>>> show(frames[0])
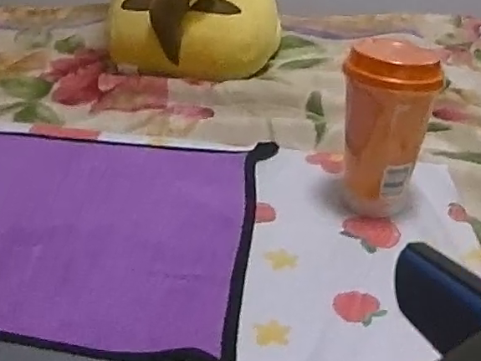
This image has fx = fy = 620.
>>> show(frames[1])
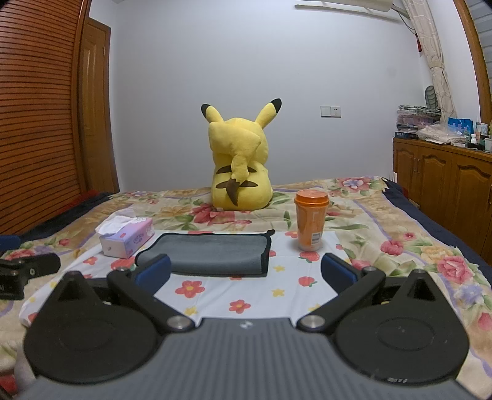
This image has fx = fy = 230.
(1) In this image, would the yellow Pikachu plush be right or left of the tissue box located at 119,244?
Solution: right
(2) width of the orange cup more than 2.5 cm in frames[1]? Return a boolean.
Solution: true
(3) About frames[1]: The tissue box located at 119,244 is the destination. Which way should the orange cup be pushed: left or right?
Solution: left
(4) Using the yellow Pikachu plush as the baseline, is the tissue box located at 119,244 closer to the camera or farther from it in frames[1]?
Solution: closer
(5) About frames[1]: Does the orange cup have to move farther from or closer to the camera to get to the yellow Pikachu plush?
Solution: farther
